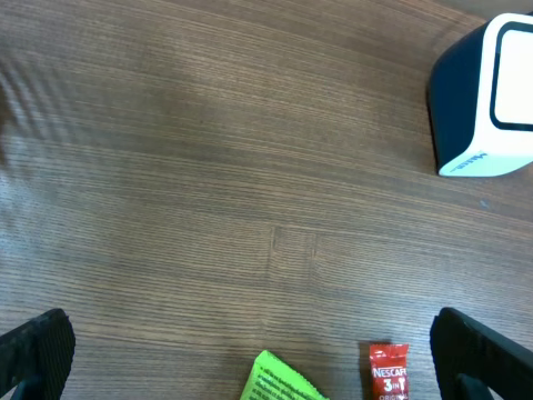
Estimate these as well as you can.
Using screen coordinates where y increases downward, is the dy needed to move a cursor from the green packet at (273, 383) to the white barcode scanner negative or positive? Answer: Negative.
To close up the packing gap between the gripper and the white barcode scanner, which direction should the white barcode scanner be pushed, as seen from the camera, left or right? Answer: Left.
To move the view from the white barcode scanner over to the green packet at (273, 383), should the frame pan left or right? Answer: Left.
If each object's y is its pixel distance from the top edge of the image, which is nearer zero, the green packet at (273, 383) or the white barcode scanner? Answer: The white barcode scanner.
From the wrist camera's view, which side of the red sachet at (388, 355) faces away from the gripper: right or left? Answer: Right.
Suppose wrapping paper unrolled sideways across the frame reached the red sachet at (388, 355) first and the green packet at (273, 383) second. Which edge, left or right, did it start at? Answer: Right.
